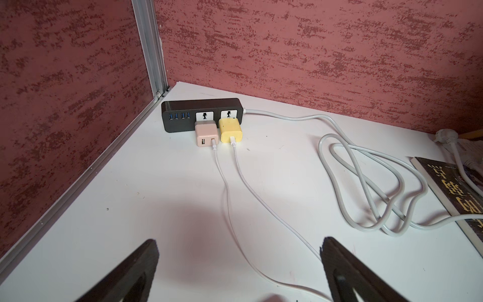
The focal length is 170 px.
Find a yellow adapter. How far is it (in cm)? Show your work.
Position in the image: (230, 129)
Edge pixels: (220, 130), (240, 129)
Span in the image = √((240 - 220)² + (130 - 129)²) = 20 px
Physical span ≈ 4.1 cm
Depth = focal length · physical span / span in the image = 170 · 4.1 / 20 = 34.8 cm
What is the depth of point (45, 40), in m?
0.218
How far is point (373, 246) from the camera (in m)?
0.240
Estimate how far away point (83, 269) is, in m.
0.182
